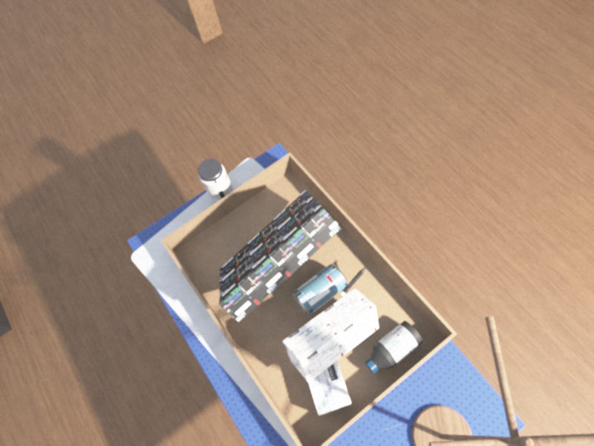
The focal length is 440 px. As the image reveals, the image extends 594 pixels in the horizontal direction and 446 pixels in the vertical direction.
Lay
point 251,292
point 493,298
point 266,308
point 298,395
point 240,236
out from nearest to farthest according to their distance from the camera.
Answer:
point 251,292 → point 298,395 → point 266,308 → point 240,236 → point 493,298

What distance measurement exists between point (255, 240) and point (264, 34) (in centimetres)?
189.0

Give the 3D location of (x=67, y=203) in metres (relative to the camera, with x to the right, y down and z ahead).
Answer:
(-1.139, -0.098, 2.203)

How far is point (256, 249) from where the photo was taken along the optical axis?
0.998 m

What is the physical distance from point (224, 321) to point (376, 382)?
37.9 cm

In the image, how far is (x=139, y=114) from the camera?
94.56 inches

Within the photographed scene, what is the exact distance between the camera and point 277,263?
2.941 ft

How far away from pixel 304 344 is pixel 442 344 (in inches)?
11.64

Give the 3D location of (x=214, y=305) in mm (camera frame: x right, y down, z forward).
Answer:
(-203, 203, 1091)

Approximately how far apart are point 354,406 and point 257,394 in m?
0.217

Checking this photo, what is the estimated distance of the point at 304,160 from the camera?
2188 mm

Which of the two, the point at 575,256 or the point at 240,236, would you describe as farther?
the point at 575,256

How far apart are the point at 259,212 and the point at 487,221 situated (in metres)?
1.225

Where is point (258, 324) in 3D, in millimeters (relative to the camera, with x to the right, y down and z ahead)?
(-93, 242, 1062)

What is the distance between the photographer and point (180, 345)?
1.858 metres

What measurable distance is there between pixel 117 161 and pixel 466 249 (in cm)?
174.8

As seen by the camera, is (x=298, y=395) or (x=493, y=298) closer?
(x=298, y=395)

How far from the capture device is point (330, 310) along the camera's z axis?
945mm

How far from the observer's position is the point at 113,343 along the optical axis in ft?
6.190

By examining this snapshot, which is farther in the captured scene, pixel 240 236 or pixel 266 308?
pixel 240 236

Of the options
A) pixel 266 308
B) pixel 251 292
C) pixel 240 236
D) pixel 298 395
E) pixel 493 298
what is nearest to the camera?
pixel 251 292

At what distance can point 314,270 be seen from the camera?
1.106 meters

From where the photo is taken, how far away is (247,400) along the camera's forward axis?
99.6 cm
